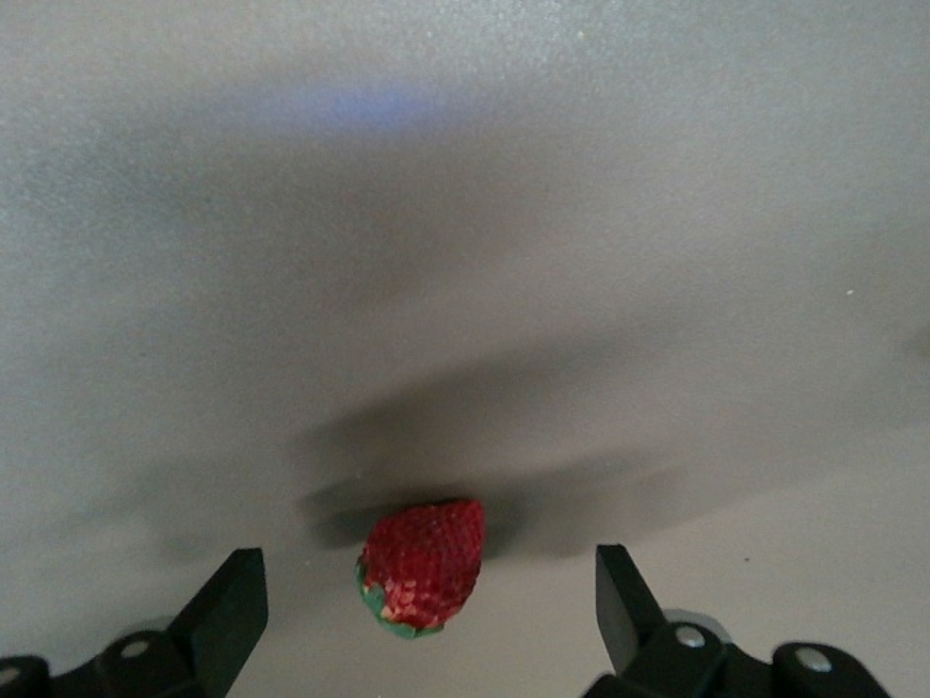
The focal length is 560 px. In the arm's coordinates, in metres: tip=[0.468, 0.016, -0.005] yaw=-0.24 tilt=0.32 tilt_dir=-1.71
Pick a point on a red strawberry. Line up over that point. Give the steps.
Red strawberry: pixel (417, 567)
Spot straight below the gripper: (431, 556)
Error right in the picture ~ -0.003 m
Error up in the picture ~ 0.011 m
Picture right, in the arm's axes = (cos(yaw), sin(yaw)) = (cos(-0.24), sin(-0.24)) = (0.971, -0.238)
Picture up, in the arm's axes = (-sin(yaw), cos(yaw)) = (0.238, 0.971)
Move = error right * picture right + error up * picture up = -0.003 * (0.971, -0.238) + 0.011 * (0.238, 0.971) = (0.000, 0.011) m
Goal = tip + move = (0.468, 0.016) + (0.000, 0.011) = (0.468, 0.027) m
Length of the move = sqrt(0.000**2 + 0.011**2) = 0.011 m
Lined up before moving (within 0.02 m)? 0.011 < 0.02, so yes
